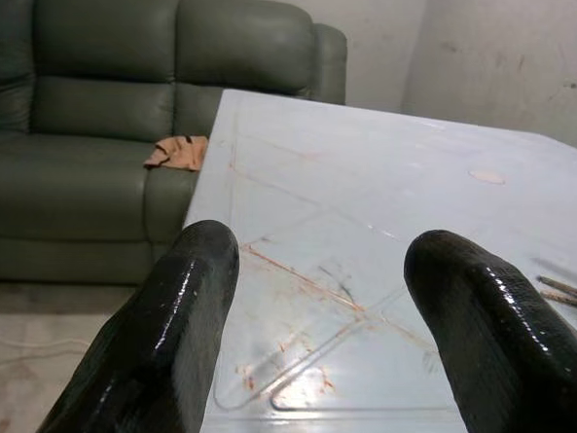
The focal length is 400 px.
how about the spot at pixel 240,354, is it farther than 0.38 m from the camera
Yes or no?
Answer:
No.
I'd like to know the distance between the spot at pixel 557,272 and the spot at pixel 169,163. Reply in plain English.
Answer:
Around 0.992 m.
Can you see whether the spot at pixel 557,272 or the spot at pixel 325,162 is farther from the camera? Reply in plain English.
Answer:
It's the spot at pixel 325,162.
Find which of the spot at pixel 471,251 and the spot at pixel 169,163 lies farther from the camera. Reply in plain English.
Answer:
The farther one is the spot at pixel 169,163.
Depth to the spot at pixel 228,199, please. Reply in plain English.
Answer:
The camera is 0.377 m from the spot at pixel 228,199.
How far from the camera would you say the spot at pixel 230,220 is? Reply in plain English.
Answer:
Depth: 0.341 m.
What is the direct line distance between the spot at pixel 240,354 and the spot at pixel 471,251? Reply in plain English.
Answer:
That's roughly 0.159 m.
